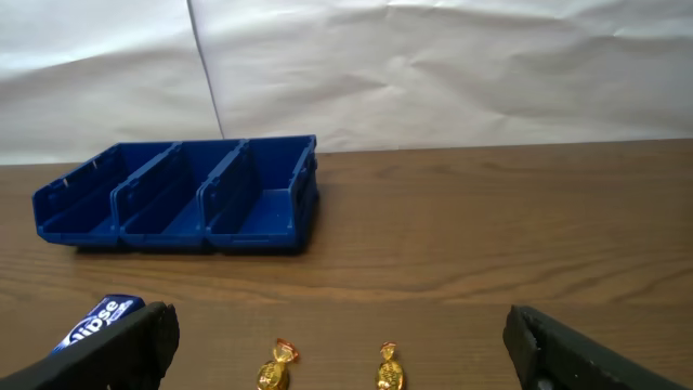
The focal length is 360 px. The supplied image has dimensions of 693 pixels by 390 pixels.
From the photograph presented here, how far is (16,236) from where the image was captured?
0.470m

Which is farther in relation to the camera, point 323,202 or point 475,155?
point 475,155

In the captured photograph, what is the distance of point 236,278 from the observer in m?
0.364

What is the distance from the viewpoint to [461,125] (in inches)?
22.67

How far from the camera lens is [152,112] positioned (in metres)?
0.610

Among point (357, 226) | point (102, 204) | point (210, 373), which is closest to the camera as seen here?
point (210, 373)

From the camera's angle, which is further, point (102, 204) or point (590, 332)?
point (102, 204)

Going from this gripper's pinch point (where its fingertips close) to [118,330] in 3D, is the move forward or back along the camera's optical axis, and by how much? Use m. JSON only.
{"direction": "back", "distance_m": 0.024}

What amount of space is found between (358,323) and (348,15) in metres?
0.422

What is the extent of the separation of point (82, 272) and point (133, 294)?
0.089 m

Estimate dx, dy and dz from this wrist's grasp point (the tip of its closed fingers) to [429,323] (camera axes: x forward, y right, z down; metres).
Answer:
(0.199, 0.071, 0.075)

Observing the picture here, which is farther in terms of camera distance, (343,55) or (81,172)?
(343,55)

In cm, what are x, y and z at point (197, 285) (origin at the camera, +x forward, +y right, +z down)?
(36.1, -15.0, 8.9)

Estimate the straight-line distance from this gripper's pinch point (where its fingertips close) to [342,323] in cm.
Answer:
22.0

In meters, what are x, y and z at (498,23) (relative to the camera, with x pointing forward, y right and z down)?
(0.498, 0.218, -0.248)

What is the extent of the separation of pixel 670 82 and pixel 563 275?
0.412 m

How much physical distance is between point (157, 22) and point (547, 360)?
2.087 feet

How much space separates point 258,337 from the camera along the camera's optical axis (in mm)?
300

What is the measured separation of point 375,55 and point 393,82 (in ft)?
0.163

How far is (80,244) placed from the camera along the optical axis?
399mm

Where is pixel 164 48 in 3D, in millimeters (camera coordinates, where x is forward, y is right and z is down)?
(550, -282, -235)

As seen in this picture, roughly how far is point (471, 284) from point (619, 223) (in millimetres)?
203

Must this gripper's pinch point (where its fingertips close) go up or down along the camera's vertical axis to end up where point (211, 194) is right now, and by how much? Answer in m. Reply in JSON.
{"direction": "up", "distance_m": 0.035}

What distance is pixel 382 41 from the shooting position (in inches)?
20.54

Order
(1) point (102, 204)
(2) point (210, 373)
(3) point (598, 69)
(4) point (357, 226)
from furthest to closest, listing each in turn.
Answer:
1. (3) point (598, 69)
2. (1) point (102, 204)
3. (4) point (357, 226)
4. (2) point (210, 373)

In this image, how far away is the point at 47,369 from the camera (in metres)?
0.063

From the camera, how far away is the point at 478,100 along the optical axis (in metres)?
0.554
